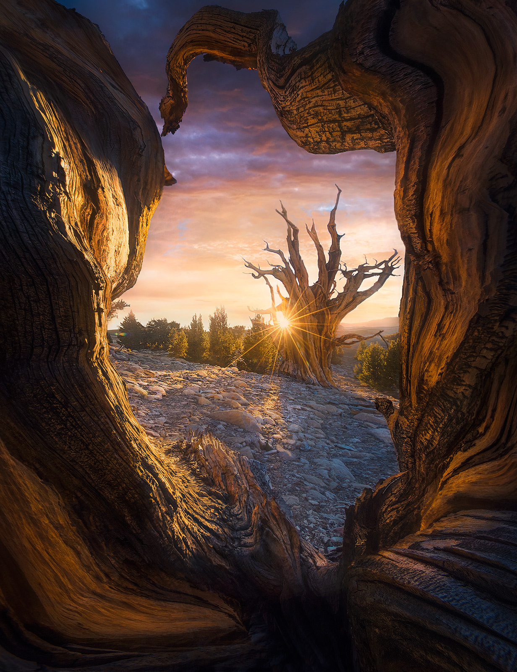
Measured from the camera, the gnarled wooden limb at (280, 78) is 4.1 feet away.
